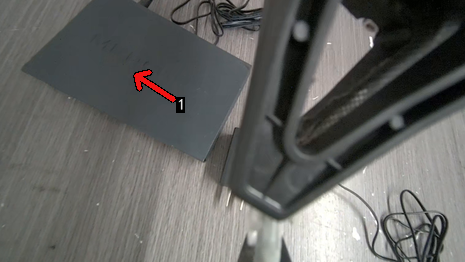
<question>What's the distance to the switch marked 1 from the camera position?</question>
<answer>The camera is separated from the switch marked 1 by 18.3cm.</answer>
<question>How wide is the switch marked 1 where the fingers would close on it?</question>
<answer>Width-wise, the switch marked 1 comes in at 10.3cm.</answer>
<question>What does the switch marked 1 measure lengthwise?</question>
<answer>The true length of the switch marked 1, not its pixel size, is 16.1cm.</answer>
